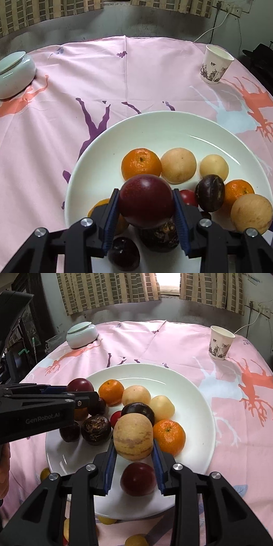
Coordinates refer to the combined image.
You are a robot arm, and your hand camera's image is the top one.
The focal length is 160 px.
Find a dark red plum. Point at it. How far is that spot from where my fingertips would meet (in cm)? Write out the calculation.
Where the fingertips would meet: at (144, 193), depth ≈ 13.1 cm
Dark red plum: at (146, 201), depth ≈ 9.7 cm
Forward = object depth - fingertip depth = 9.7 - 13.1 = -3.4 cm
Right of the fingertips ≈ 0.1 cm
Down from the fingertips ≈ -0.3 cm
Total distance = √(forward² + right² + down²) = √((-3.4)² + 0.1² + (-0.3)²) = 3.4 cm
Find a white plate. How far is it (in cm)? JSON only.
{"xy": [120, 135], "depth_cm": 19.9}
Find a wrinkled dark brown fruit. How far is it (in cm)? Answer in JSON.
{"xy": [161, 237], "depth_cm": 13.4}
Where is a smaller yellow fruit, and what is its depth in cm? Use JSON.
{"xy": [213, 167], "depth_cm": 17.7}
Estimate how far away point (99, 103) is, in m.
0.265
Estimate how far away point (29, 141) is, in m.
0.209
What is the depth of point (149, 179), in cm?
10.6
